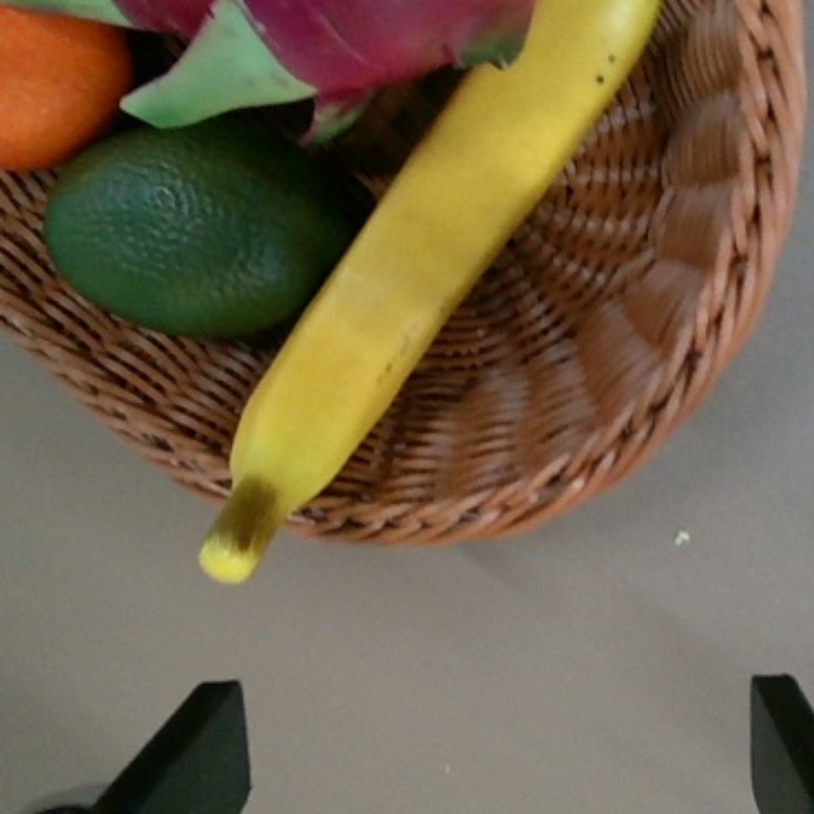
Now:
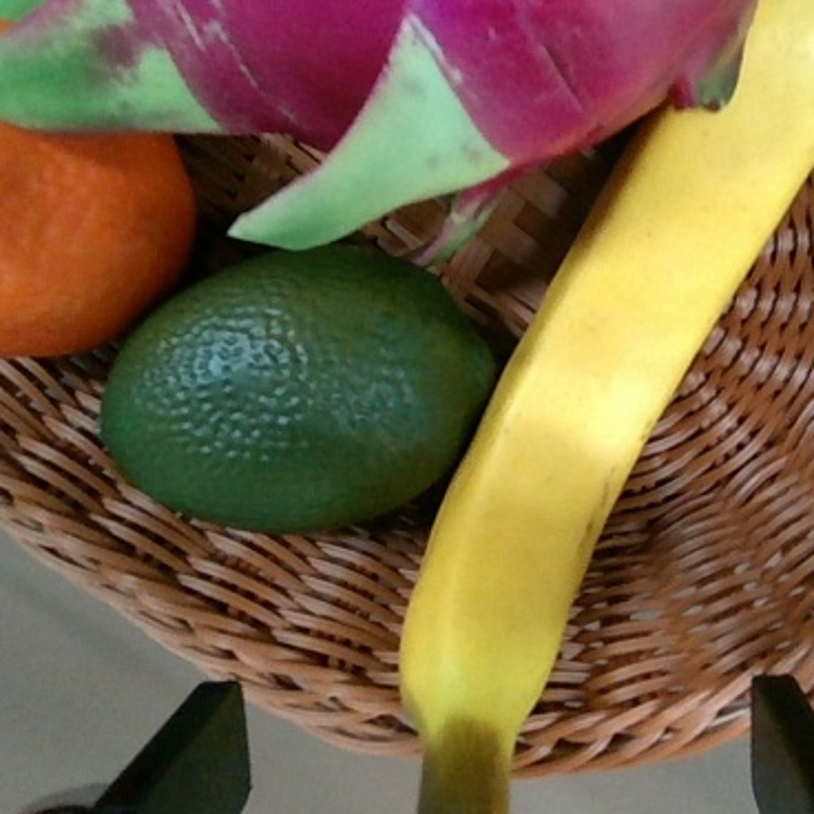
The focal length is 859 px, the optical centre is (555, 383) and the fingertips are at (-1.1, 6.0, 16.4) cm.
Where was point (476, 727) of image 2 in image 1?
[262, 484]
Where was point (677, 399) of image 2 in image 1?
[500, 286]
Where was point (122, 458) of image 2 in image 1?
[54, 257]
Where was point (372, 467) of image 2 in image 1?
[229, 294]
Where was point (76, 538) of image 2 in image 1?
[19, 312]
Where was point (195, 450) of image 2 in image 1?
[101, 258]
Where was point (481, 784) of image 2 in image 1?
[250, 518]
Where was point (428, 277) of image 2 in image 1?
[303, 157]
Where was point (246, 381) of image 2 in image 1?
[141, 214]
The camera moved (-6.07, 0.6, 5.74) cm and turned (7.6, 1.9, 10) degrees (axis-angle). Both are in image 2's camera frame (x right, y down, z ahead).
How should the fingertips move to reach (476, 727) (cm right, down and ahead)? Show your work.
Same point in image 1: (262, 484)
Lens distortion: small
With the camera's turn undone = (262, 484) rotated by (-7.6, -1.9, -10) degrees = (254, 658)
Shift in x = 254 - 476 = -222 px
Pixels from centre = 254 - 555 = -301 px
Depth = (focal length * move right - pixels from centre * move ahead) / shift = (859 * (-6.07) - (-301) * 5.74) / (-222) = (-5214.13 - (-1727.74)) / (-222) = -3486.39 / (-222) = 15.7 cm
Right of the camera = (x - centre x) * depth / focal length = (476 - 555) * 15.7 / 859 = -1.4 cm
Down from the camera = (y - centre y) * depth / focal length = (727 - 383) * 15.7 / 859 = 6.3 cm
From the fingertips = (right, down, depth) - fingertips = (-1.4, 6.3, 15.7) - (-1.1, 6.0, 16.4) = (-0.3, 0.3, -0.7) cm
Would the fingertips close on that exact spot? yes
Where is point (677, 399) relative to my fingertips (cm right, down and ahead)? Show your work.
Same point in image 1: (500, 286)
Lens distortion: small
With the camera's turn undone = (500, 286) rotated by (-7.6, -1.9, -10) degrees = (466, 413)
Shift in x = 466 - 677 = -211 px
Pixels from centre = 466 - 555 = -89 px
Depth = (focal length * move right - pixels from centre * move ahead) / shift = (859 * (-6.07) - (-89) * 5.74) / (-211) = (-5214.13 - (-510.86)) / (-211) = -4703.27 / (-211) = 22.3 cm
Right of the camera = (x - centre x) * depth / focal length = (677 - 555) * 22.3 / 859 = 3.2 cm
Down from the camera = (y - centre y) * depth / focal length = (399 - 383) * 22.3 / 859 = 0.4 cm
From the fingertips = (right, down, depth) - fingertips = (3.2, 0.4, 22.3) - (-1.1, 6.0, 16.4) = (4.3, -5.6, 5.9) cm
Would the fingertips close on that exact spot? no
